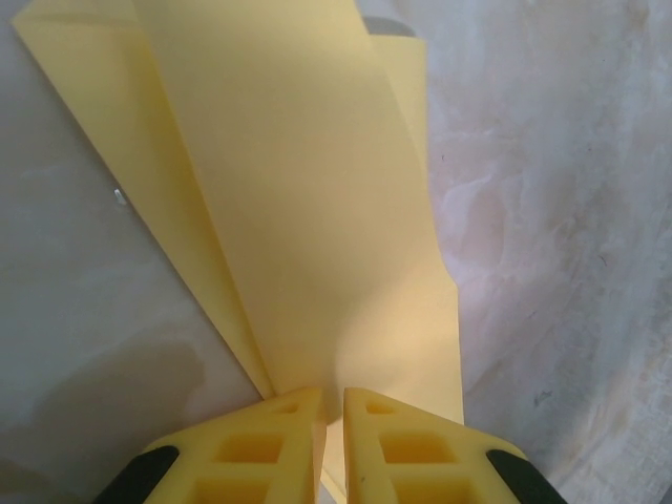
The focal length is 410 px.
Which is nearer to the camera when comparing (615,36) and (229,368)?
(229,368)

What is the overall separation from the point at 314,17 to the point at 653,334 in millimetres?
281

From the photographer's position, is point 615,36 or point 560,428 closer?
point 615,36

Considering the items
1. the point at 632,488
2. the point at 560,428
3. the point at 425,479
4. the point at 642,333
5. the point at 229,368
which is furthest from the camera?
the point at 632,488

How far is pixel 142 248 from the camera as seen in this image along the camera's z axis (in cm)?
6.7

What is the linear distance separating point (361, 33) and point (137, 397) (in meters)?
0.080

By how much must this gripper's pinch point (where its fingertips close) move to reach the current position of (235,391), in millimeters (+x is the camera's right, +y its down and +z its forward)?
(-19, -7, -12)

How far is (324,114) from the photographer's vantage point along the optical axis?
0.263ft

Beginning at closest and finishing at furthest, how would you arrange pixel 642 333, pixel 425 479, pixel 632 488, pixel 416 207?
pixel 425 479 → pixel 416 207 → pixel 642 333 → pixel 632 488

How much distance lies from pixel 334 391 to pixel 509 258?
2.95 inches

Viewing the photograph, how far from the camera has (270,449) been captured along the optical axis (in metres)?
0.070

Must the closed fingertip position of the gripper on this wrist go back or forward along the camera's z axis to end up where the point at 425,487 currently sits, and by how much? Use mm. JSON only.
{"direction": "back", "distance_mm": 36}

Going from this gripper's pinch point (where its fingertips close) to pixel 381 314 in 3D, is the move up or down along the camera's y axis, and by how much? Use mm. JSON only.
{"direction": "up", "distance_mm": 20}

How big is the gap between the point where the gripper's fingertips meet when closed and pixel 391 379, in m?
0.020

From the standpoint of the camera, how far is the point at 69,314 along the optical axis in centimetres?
6.2

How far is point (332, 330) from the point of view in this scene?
92mm

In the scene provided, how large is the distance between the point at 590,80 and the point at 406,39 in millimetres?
93

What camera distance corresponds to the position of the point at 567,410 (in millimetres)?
188

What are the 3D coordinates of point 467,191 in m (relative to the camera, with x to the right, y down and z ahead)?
(0.038, -0.018, 0.114)

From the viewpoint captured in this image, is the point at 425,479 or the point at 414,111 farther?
the point at 414,111

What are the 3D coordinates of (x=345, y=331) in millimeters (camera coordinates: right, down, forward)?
(4, 17, 94)

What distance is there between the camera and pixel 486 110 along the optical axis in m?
0.112

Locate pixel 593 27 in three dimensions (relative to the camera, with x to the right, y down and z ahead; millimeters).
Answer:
(89, -77, 138)

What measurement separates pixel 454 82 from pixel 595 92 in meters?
0.081

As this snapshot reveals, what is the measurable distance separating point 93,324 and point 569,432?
0.213 m

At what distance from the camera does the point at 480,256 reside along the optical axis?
12.3 cm

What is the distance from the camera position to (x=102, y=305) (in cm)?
6.5
